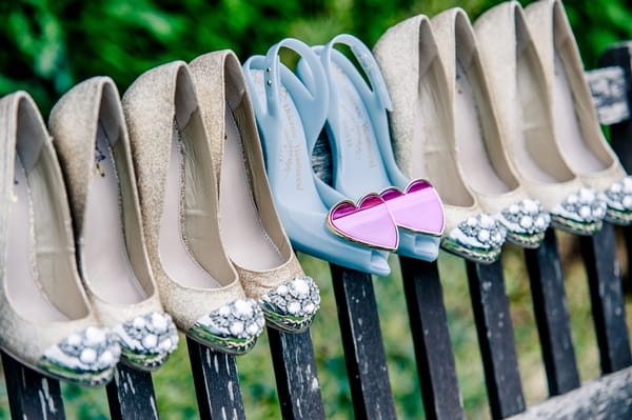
How far do you reckon the shoe insole at pixel (107, 234) is from the bridal shoe at pixel (185, 213)?
about 6.9cm
distance from camera to the bridal shoe at pixel (185, 213)?
about 94.9cm
What's the camera's distance to the shoe insole at pixel (107, 234)?
about 90.9cm
